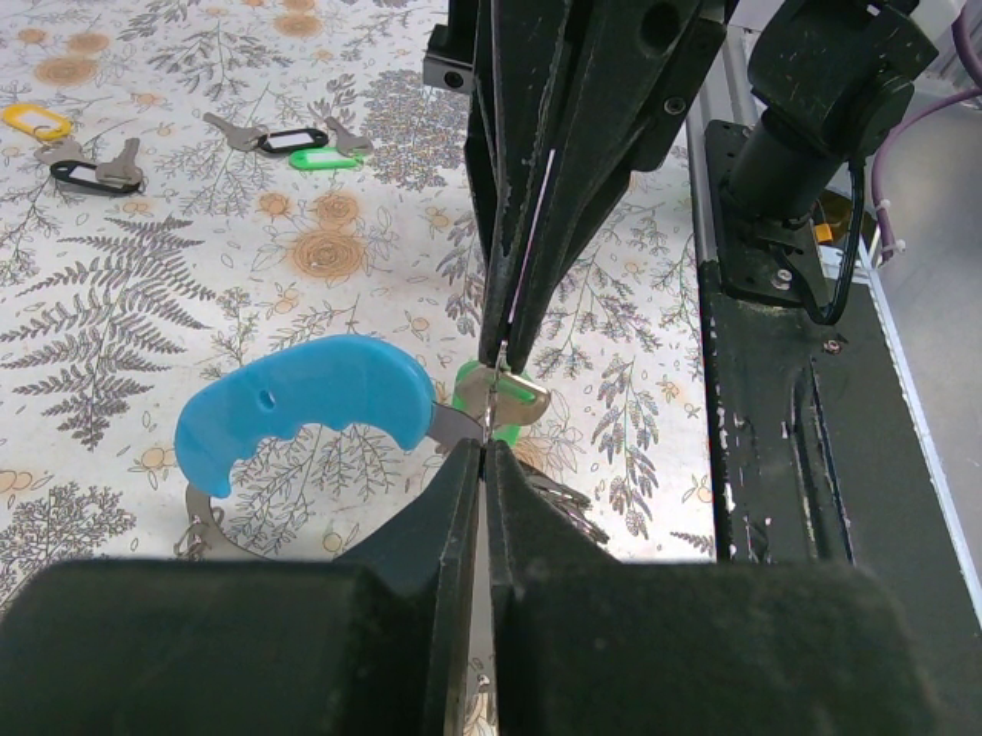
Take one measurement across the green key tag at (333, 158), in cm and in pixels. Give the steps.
Physical size ≈ 4.8 cm
Edge pixels: (289, 158), (361, 158)
Size in the image = 361 - 289 = 72 px
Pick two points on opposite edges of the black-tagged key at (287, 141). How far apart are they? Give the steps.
Physical size ≈ 4.8 cm
Edge pixels: (258, 146), (328, 136)
Size in the image = √((328 - 258)² + (146 - 136)²) = 71 px
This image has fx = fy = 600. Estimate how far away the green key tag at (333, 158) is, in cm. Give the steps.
Depth = focal length · physical size / size in the image = 600 · 4.8 / 72 = 40.0 cm
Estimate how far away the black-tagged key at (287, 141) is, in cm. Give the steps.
Depth = focal length · physical size / size in the image = 600 · 4.8 / 71 = 40.6 cm
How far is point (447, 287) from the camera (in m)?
0.357
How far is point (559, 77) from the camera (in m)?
0.124
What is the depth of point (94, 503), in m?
0.255
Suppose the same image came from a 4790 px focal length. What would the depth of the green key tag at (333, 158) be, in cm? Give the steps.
Depth = focal length · physical size / size in the image = 4790 · 4.8 / 72 = 319.3 cm
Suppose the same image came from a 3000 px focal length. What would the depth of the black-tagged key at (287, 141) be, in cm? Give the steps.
Depth = focal length · physical size / size in the image = 3000 · 4.8 / 71 = 202.8 cm
